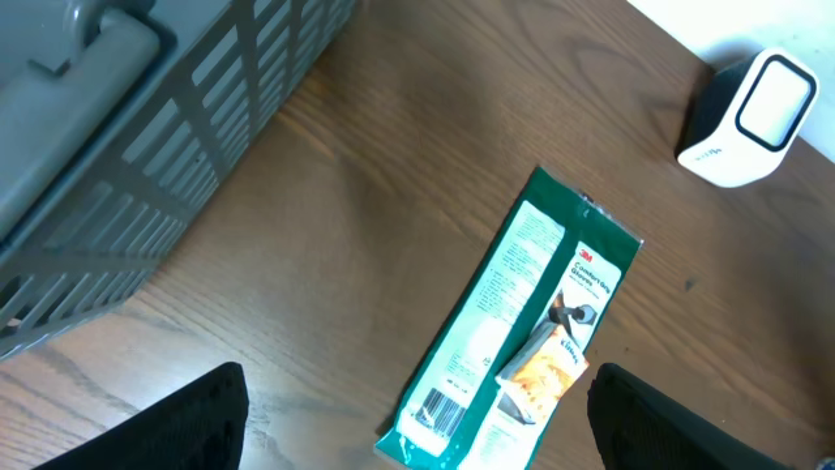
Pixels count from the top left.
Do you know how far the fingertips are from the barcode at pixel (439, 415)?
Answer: 0.291 meters.
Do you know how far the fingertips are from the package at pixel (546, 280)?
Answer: 0.332 meters.
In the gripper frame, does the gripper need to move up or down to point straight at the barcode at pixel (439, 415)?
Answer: Down.
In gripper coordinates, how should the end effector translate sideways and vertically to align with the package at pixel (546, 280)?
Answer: Right 0.119 meters / down 0.144 meters.
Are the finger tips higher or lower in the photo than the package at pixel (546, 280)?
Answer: Lower.
